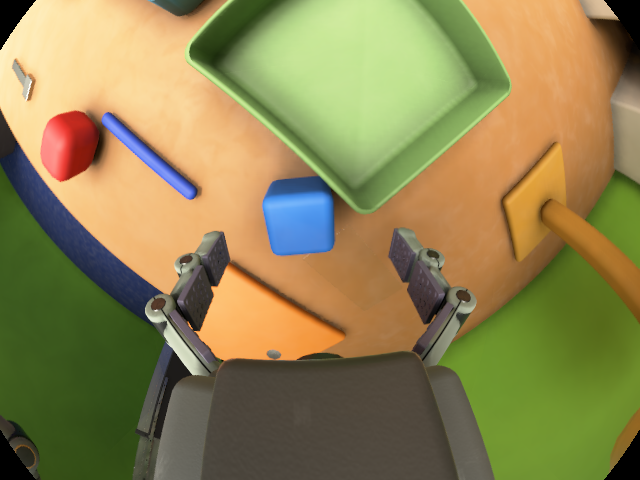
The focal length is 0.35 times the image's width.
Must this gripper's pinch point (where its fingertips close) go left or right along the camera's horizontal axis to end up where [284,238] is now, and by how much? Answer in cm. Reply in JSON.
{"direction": "left", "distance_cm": 1.9}

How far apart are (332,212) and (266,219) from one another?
46 millimetres

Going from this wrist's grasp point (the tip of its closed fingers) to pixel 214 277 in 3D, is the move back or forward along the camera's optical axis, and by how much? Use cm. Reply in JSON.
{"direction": "back", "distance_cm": 2.5}

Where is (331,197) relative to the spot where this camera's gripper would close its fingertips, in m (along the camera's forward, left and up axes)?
(0.009, -0.014, 0.031)

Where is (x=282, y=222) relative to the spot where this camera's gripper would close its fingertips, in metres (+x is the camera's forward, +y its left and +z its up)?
(0.011, 0.019, 0.014)

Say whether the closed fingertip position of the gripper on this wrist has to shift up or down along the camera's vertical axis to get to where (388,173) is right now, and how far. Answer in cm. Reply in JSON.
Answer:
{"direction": "up", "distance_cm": 5.4}

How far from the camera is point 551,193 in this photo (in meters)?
0.185

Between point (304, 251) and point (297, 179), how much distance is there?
0.057 metres

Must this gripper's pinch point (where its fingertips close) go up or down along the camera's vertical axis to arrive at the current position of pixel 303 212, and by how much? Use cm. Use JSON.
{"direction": "up", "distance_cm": 2.1}

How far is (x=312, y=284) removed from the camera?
0.825 feet

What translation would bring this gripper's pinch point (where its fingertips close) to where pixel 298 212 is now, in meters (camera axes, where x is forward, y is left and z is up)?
(0.008, 0.008, 0.021)

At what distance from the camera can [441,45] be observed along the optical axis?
11.8cm

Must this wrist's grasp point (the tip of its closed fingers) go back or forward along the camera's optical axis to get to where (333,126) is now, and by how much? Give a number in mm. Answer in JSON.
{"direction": "forward", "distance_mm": 20}

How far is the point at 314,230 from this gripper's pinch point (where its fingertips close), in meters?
0.018

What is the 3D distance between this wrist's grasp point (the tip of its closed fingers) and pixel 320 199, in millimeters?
30

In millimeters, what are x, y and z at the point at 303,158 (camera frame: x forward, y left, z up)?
(128, 10, 49)

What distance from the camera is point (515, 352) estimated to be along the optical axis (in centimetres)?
25.9

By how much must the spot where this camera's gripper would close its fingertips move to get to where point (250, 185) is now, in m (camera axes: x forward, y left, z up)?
(0.045, 0.054, 0.050)

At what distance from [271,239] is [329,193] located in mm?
53

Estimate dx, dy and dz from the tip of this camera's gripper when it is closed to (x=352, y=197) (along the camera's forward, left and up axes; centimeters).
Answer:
(1.7, -3.0, 3.3)
